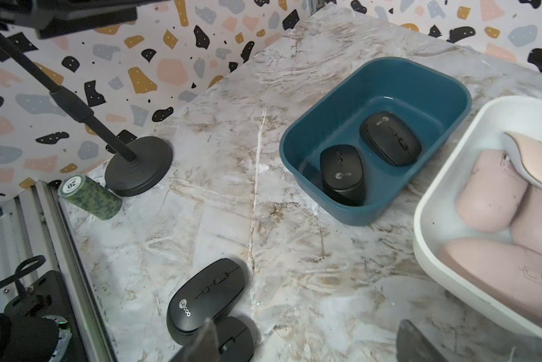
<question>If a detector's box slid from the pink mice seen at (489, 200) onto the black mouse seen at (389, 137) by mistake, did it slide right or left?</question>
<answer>left</answer>
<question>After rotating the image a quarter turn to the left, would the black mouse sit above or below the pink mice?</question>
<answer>below</answer>
